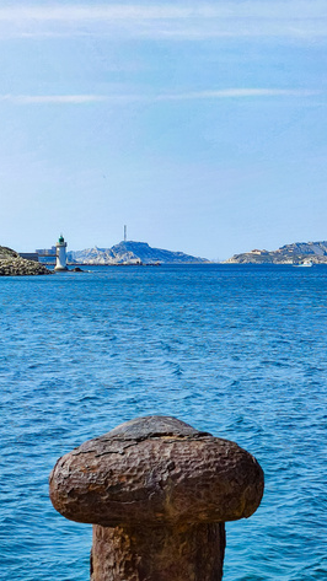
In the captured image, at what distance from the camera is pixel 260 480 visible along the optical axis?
138 inches

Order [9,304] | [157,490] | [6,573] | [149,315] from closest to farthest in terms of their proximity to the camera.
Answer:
[157,490]
[6,573]
[149,315]
[9,304]

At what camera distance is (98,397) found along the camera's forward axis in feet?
62.0

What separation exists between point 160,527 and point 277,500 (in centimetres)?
745

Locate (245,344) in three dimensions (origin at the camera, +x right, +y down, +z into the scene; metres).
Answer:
(3.25, 2.16, 33.43)

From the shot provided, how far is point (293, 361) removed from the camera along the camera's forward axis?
27.1 meters

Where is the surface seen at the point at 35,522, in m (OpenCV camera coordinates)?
(-1.47, 2.66, 9.59)

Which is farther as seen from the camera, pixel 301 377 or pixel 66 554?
pixel 301 377

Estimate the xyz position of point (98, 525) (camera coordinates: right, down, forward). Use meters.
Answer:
(-0.28, 1.00, 3.57)

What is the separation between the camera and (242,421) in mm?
15911

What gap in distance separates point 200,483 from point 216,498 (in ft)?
0.33

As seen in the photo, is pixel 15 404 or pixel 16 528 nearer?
pixel 16 528

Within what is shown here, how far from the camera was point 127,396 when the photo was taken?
19.1m

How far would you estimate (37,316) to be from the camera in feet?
170

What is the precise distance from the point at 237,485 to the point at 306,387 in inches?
707

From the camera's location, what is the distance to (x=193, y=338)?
36.3 meters

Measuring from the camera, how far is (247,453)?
350 cm

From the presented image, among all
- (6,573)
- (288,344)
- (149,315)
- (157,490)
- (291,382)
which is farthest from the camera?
(149,315)

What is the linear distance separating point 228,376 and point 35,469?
1187 cm

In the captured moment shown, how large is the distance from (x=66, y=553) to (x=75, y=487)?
18.1 ft

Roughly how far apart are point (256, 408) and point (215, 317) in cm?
3274

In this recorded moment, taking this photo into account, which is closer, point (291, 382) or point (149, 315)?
point (291, 382)

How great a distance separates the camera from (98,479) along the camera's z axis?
3407mm
